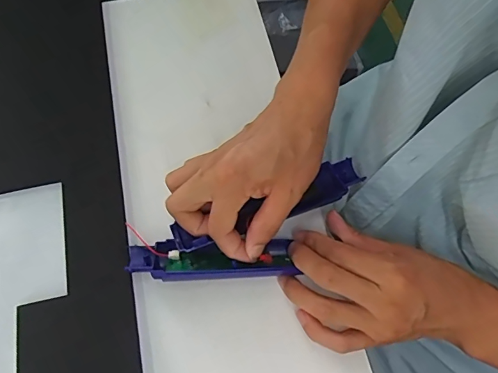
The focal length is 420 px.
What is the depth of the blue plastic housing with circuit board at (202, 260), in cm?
34.4
